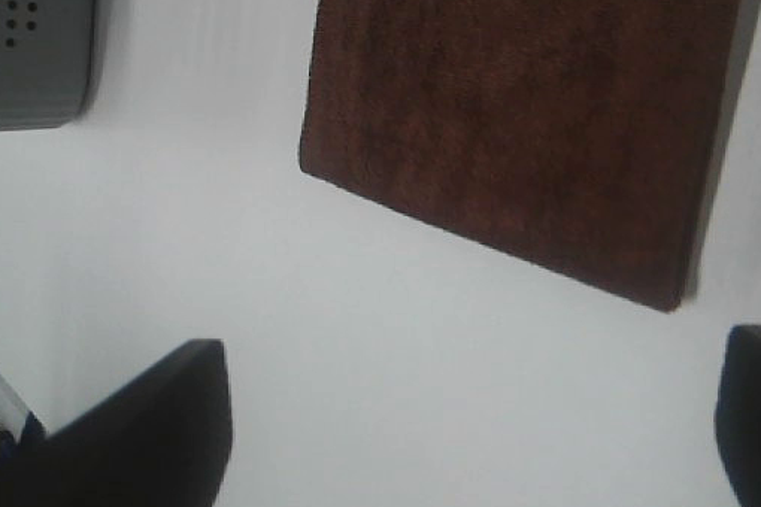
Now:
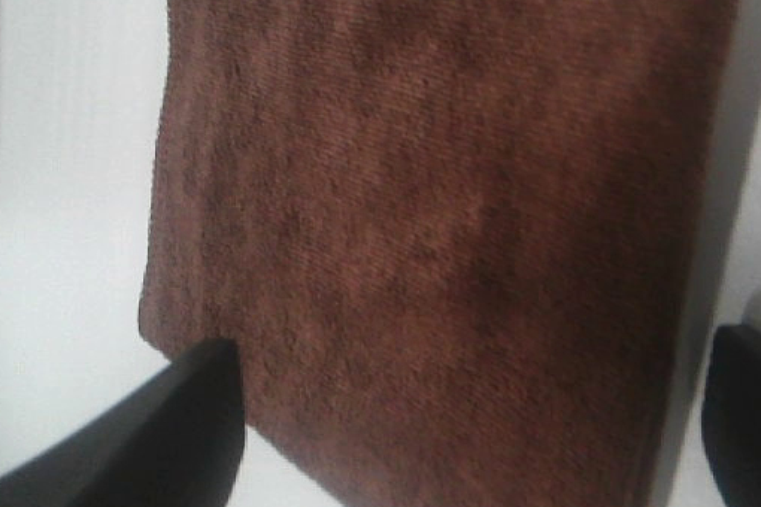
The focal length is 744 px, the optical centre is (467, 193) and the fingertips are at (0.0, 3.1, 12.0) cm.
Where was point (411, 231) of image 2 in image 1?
[538, 39]
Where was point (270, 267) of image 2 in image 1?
[419, 90]
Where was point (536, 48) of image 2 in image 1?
out of view
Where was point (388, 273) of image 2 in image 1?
[520, 72]
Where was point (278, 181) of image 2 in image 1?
[427, 25]
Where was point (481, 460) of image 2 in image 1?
[592, 177]
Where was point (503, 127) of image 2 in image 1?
out of view
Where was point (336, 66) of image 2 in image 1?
out of view
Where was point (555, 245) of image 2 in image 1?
[648, 23]
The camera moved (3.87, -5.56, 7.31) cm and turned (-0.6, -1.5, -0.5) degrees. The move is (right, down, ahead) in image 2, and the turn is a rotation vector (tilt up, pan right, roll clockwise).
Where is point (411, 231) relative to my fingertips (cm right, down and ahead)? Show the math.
Match in image 1: (538, 39)
Lens distortion: small
Corrected for the turn = (538, 39) rotated by (0.6, 1.5, 0.5) degrees = (559, 31)
Shift in y = 31 - 231 = -200 px
Pixels from centre = 31 - 193 = -162 px
Depth = (focal length · move down - pixels from centre · move ahead) / shift = (744 · (-5.56) - (-162) · 7.31) / (-200) = (-4136.64 - (-1184.22)) / (-200) = -2952.42 / (-200) = 14.8 cm
Right of the camera = (x - centre x) · depth / focal length = (411 - 467) · 14.8 / 744 = -1.1 cm
Down from the camera = (y - centre y) · depth / focal length = (231 - 193) · 14.8 / 744 = 0.8 cm
Offset = (right, down, depth) - fingertips = (-1.1, 0.8, 14.8) - (0.0, 3.1, 12.0) = (-1.1, -2.3, 2.8) cm
Between the fingers? no
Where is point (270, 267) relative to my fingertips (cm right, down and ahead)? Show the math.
Match in image 1: (419, 90)
Lens distortion: small
Corrected for the turn = (419, 90) rotated by (0.6, 1.5, 0.5) degrees = (439, 82)
Shift in y = 82 - 267 = -185 px
Pixels from centre = 82 - 193 = -111 px
Depth = (focal length · move down - pixels from centre · move ahead) / shift = (744 · (-5.56) - (-111) · 7.31) / (-185) = (-4136.64 - (-811.41)) / (-185) = -3325.23 / (-185) = 18.0 cm
Right of the camera = (x - centre x) · depth / focal length = (270 - 467) · 18.0 / 744 = -4.8 cm
Down from the camera = (y - centre y) · depth / focal length = (267 - 193) · 18.0 / 744 = 1.8 cm
Offset = (right, down, depth) - fingertips = (-4.8, 1.8, 18.0) - (0.0, 3.1, 12.0) = (-4.8, -1.3, 6.0) cm
Between the fingers? no
